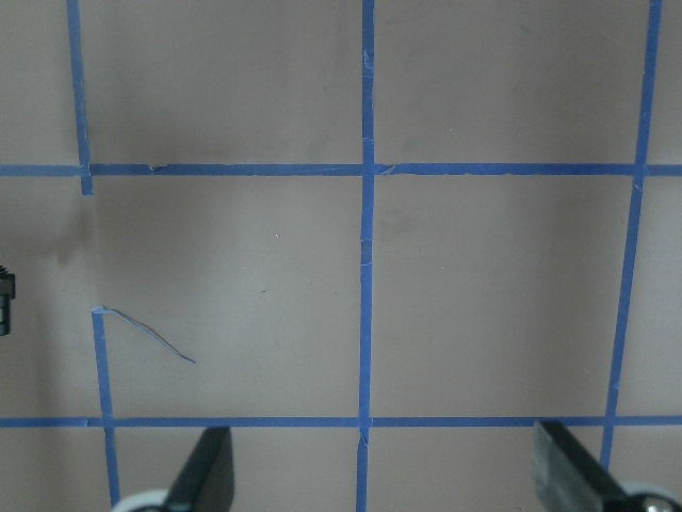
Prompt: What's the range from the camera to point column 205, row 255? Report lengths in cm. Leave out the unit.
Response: 44.5

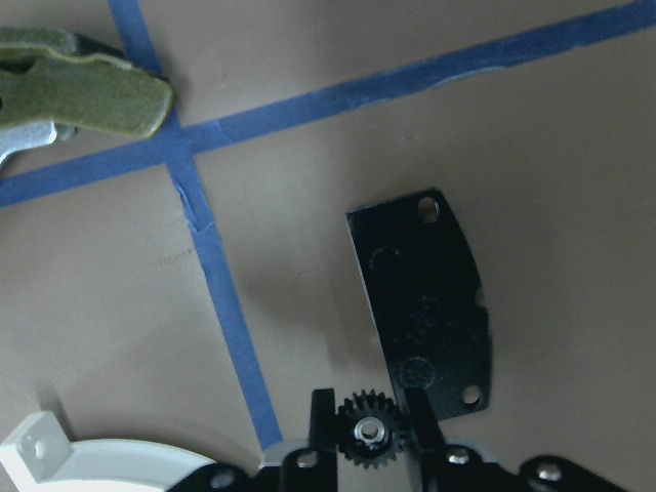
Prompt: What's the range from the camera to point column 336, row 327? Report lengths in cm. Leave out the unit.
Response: 18.7

